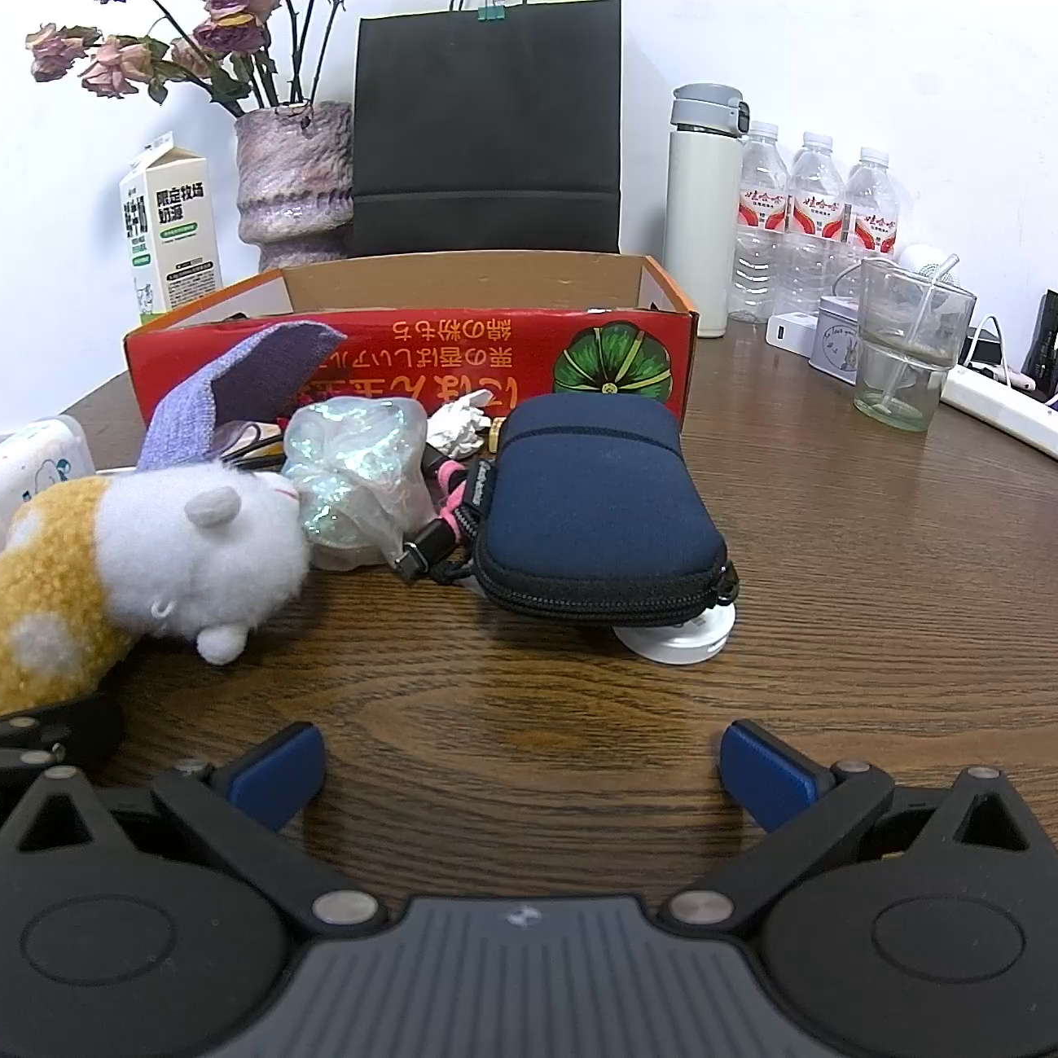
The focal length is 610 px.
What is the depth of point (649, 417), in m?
0.220
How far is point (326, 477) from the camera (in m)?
0.190
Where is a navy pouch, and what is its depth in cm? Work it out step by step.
Pixel: (590, 505)
Opposite edges: (482, 505), (707, 513)
Apparent size = √((707 − 482)² + (513 − 505)²) = 225 px
Actual size ≈ 6.5 cm
Depth = focal length × actual size ÷ apparent size = 610 × 6.5 ÷ 225 = 17.6 cm
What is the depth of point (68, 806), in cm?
6.7
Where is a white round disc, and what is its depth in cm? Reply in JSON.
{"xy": [687, 643], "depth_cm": 17.9}
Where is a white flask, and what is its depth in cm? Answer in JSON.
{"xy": [704, 204], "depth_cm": 41.9}
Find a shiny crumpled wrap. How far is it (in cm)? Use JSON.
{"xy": [353, 480], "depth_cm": 18.9}
